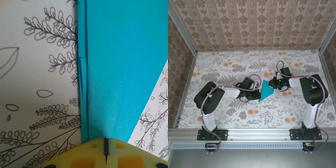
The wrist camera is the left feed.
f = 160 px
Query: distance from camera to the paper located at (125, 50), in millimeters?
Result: around 95 mm
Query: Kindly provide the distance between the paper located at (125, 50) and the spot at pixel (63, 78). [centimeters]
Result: around 4.4 cm
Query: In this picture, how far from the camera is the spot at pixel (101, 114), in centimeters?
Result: around 9.0 cm
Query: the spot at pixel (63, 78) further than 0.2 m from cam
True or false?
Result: false
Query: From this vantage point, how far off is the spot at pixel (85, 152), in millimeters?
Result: around 73 mm
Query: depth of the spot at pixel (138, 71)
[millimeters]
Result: around 105 mm
